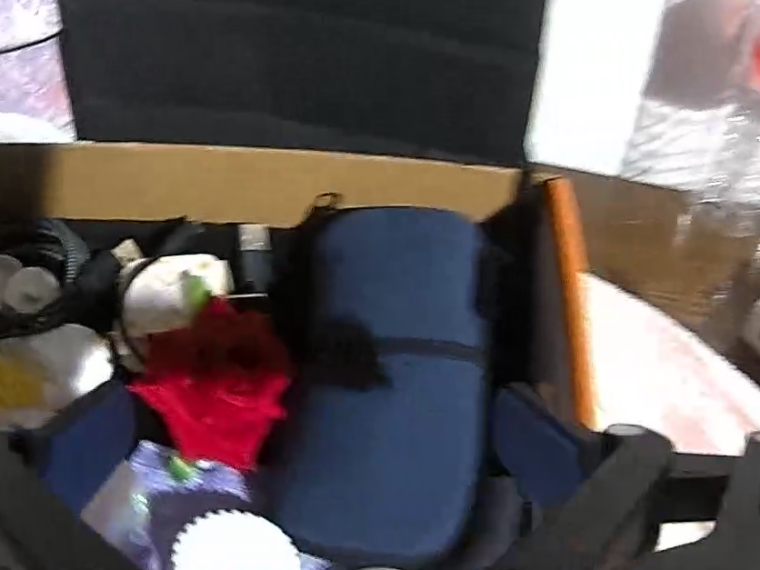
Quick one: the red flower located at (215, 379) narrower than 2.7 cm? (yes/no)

No.

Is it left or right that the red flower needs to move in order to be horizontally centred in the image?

right

